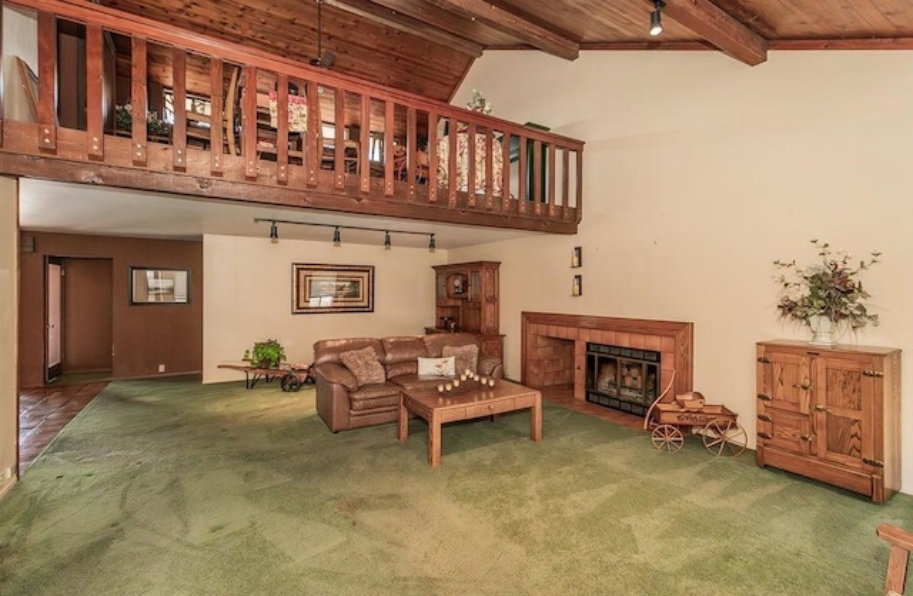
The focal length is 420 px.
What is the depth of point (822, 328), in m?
3.305
